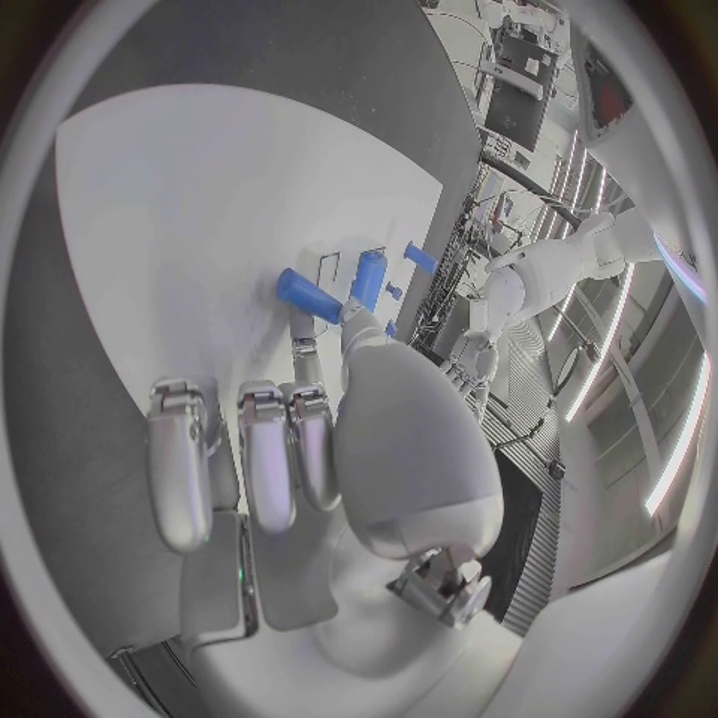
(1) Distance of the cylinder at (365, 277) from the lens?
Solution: Roughly 158 mm.
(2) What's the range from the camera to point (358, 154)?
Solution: Roughly 111 mm.
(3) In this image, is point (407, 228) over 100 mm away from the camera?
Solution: Yep.
